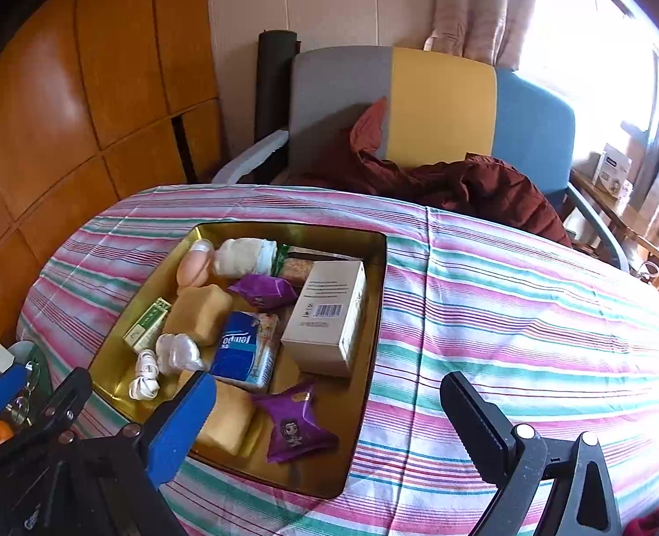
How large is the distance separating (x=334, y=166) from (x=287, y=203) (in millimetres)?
346

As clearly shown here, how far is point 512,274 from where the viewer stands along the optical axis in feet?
1.098

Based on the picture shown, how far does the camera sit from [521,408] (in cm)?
19.0

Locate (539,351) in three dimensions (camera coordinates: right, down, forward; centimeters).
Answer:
(25.2, 9.2, 23.7)

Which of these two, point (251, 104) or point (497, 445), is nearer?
point (497, 445)

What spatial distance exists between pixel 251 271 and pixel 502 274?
1.117 feet

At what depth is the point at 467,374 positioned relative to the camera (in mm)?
225

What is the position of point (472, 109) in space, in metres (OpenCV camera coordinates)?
(0.484, -0.555, 0.706)

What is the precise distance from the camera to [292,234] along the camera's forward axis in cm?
34.0

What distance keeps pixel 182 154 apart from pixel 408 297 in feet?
3.833

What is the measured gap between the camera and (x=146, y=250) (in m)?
0.402

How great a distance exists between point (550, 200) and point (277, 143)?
1.049m

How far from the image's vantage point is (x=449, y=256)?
0.359 meters

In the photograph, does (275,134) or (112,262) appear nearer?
(112,262)

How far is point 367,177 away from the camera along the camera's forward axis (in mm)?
677

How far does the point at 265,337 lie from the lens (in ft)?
0.756

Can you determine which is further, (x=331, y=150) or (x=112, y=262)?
(x=331, y=150)
